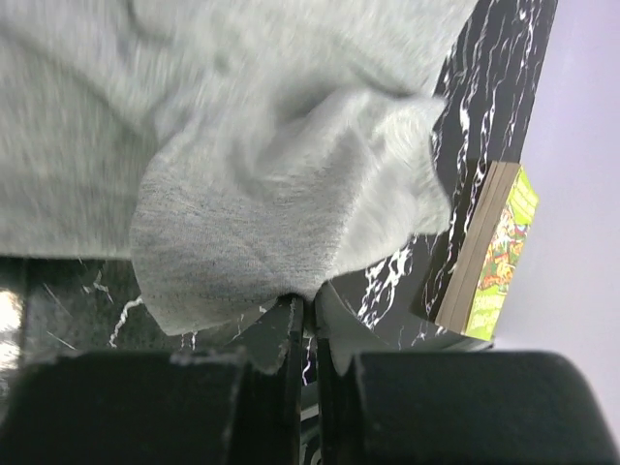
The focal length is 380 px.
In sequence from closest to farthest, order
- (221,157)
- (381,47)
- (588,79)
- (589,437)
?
(589,437) < (221,157) < (381,47) < (588,79)

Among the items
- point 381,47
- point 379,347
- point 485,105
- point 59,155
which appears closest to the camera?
point 379,347

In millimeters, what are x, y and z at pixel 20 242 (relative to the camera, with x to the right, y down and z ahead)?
(-105, 2, 134)

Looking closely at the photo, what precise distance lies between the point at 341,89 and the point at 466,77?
193 millimetres

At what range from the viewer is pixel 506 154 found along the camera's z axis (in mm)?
455

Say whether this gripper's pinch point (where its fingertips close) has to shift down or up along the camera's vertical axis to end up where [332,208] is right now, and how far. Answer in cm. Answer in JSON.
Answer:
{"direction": "up", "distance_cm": 3.1}

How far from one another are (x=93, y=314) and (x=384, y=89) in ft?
0.701

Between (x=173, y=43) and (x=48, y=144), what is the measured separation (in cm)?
6.8

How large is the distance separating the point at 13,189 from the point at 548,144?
59.7 centimetres

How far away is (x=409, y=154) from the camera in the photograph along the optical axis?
0.261 meters

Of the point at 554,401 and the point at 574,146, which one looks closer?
the point at 554,401

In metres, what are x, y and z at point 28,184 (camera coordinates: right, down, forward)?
(-0.106, -0.019, 0.139)

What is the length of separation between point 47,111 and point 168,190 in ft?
0.166

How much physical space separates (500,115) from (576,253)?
23.0 cm

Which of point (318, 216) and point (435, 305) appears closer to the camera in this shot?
point (318, 216)

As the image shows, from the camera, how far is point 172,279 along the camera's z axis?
152 mm

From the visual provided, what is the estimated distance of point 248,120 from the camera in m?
0.193

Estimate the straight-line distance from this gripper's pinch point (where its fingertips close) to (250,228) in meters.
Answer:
0.033

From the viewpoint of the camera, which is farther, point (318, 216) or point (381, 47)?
point (381, 47)

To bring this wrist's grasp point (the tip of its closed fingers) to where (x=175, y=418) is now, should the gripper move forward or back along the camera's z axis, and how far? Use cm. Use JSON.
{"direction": "back", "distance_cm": 11.7}

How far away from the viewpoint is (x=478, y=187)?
422mm

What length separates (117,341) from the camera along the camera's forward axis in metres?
0.180

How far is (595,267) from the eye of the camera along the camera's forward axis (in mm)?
490

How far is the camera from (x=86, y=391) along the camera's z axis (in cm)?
3.2

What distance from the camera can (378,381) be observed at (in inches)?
1.63

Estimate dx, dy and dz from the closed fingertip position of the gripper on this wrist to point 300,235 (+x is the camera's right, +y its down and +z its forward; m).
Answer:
(-0.003, -0.020, 0.001)

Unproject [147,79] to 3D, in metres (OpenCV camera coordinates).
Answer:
(-0.071, -0.067, 0.162)
